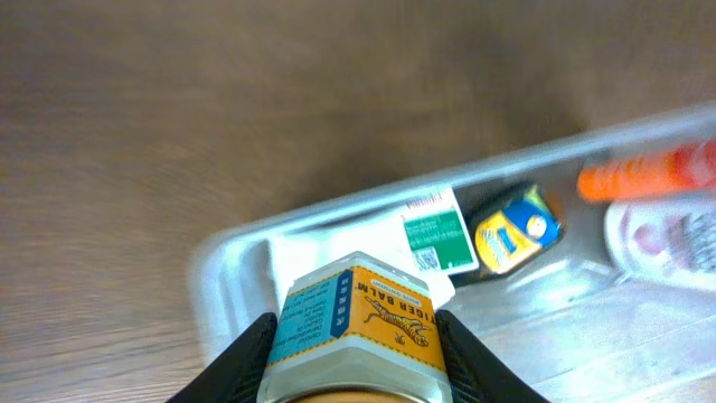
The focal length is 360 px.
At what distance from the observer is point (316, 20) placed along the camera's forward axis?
271 mm

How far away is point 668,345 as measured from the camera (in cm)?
29.2

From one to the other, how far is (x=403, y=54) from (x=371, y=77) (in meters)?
0.03

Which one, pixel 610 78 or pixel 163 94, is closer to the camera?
pixel 163 94

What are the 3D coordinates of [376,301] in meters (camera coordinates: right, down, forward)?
(0.004, 0.023, 0.083)

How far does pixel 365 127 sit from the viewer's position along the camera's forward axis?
27.1 centimetres

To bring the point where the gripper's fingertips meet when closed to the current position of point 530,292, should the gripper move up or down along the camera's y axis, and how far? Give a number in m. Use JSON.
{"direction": "down", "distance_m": 0.036}

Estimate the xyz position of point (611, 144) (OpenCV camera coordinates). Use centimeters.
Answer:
(20.8, -4.7, 29.6)

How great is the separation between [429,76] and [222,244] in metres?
0.20

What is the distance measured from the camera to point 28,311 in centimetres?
23.6

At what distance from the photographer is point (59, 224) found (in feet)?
0.79

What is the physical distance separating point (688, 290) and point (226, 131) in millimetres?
389

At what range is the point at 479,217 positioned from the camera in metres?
0.24

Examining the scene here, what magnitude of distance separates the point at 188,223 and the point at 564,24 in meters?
0.33

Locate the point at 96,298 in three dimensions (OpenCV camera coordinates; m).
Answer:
(-0.176, 0.064, 0.241)

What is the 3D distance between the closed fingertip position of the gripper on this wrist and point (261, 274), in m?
0.17

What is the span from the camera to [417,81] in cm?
27.8

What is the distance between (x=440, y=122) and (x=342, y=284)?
219 mm

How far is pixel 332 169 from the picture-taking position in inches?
10.49

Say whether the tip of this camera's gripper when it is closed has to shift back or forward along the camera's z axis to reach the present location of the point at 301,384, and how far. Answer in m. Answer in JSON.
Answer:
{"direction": "back", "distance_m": 0.024}

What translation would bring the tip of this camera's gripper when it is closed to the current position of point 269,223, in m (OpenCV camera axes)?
(-0.063, -0.019, 0.163)

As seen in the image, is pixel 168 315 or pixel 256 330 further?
pixel 168 315

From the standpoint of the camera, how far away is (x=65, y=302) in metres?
0.24

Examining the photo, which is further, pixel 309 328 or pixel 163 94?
pixel 163 94

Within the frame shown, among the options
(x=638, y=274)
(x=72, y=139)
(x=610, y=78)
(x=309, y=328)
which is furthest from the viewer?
(x=610, y=78)

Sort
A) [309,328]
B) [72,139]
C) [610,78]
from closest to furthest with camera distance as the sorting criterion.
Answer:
[309,328] < [72,139] < [610,78]

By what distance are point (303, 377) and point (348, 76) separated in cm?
23.8
